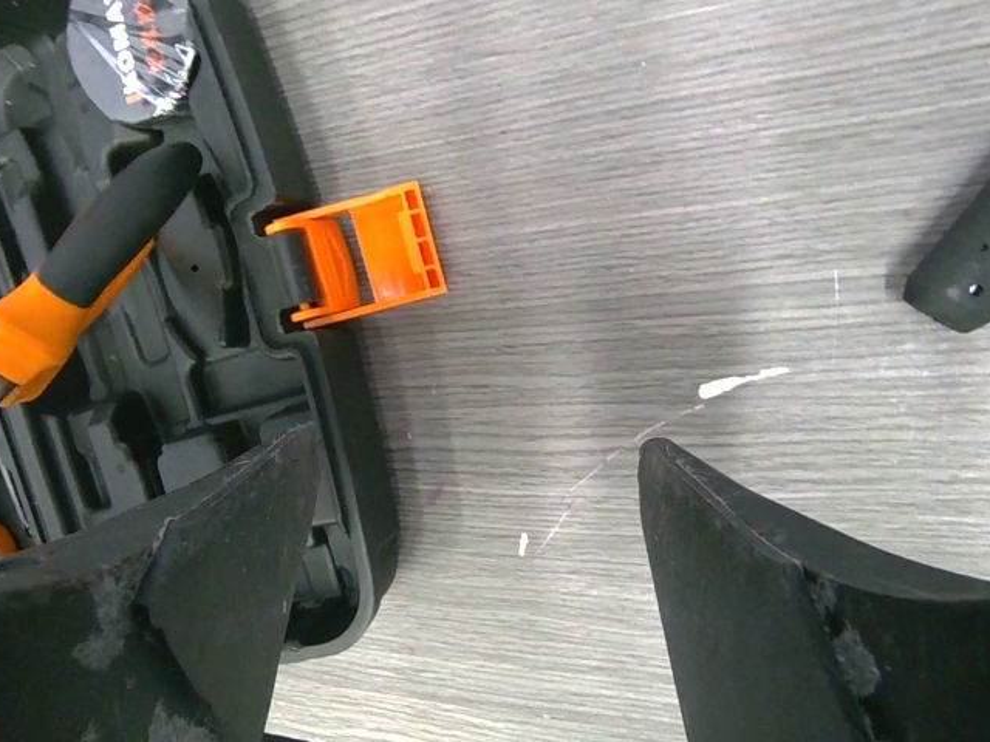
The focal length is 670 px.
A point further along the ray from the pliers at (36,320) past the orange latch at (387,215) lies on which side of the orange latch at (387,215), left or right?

right

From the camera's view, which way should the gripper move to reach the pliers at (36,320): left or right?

left

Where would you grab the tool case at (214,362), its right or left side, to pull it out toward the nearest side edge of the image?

left

